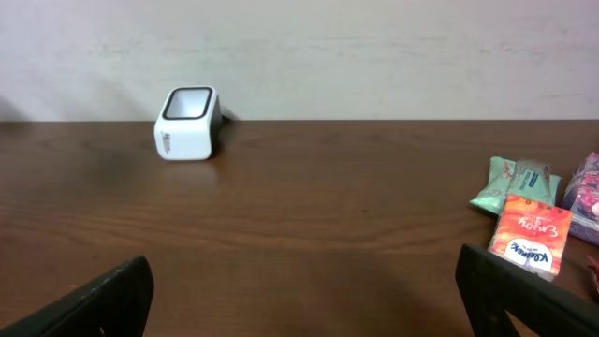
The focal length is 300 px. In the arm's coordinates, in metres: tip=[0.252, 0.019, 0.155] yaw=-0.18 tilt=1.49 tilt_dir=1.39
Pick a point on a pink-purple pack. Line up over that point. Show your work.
Pink-purple pack: pixel (588, 196)
Where the gripper would land: below the image
Gap right in the image: about 0.290 m
Gap up in the image: about 0.186 m
Image right, in the arm's axes = (cos(yaw), sin(yaw)) = (cos(-0.18), sin(-0.18)) = (0.984, -0.179)
Image up, in the arm's axes = (-sin(yaw), cos(yaw)) = (0.179, 0.984)
Move = gap right * image right + gap up * image up = 0.290 * (0.984, -0.179) + 0.186 * (0.179, 0.984) = (0.319, 0.131) m
New position = tip + move = (0.252, 0.019) + (0.319, 0.131) = (0.571, 0.150) m
Length of the move = sqrt(0.319^2 + 0.131^2) = 0.345 m
Lined up before the move (within 0.02 m)? 0.345 >= 0.02, so no
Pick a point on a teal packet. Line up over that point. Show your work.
Teal packet: pixel (515, 182)
Where the gripper would land: below the image
Gap right in the image: about 0.244 m
Gap up in the image: about 0.226 m
Image right, in the arm's axes = (cos(yaw), sin(yaw)) = (cos(-0.18), sin(-0.18)) = (0.984, -0.179)
Image up, in the arm's axes = (-sin(yaw), cos(yaw)) = (0.179, 0.984)
Move = gap right * image right + gap up * image up = 0.244 * (0.984, -0.179) + 0.226 * (0.179, 0.984) = (0.281, 0.179) m
New position = tip + move = (0.252, 0.019) + (0.281, 0.179) = (0.533, 0.198) m
Length of the move = sqrt(0.281^2 + 0.179^2) = 0.333 m
Lined up before the move (within 0.02 m)? 0.333 >= 0.02, so no
